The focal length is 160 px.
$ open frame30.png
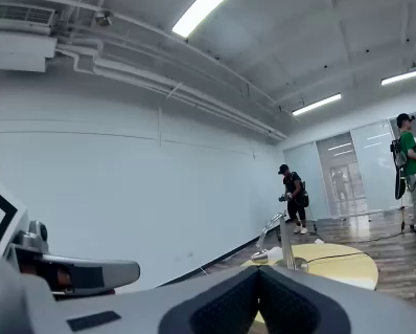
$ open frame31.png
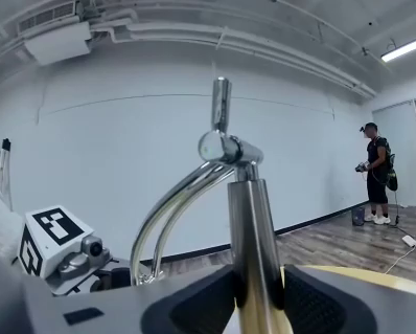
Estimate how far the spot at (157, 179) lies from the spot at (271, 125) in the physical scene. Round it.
Approximately 1.9 meters.

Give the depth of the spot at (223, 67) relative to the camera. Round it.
Approximately 2.5 meters.

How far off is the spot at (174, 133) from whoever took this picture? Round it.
Approximately 2.2 meters.

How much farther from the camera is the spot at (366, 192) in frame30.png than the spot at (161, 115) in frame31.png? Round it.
0.6 meters.

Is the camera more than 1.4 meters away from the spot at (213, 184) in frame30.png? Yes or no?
Yes.

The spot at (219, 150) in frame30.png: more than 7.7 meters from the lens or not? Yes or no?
No.

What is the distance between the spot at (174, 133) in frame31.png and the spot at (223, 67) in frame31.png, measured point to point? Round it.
Approximately 1.4 meters.

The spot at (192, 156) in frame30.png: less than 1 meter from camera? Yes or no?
No.

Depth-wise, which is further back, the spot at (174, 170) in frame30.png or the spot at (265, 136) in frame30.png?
The spot at (265, 136) in frame30.png.

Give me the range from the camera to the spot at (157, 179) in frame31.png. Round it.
Approximately 2.1 meters.

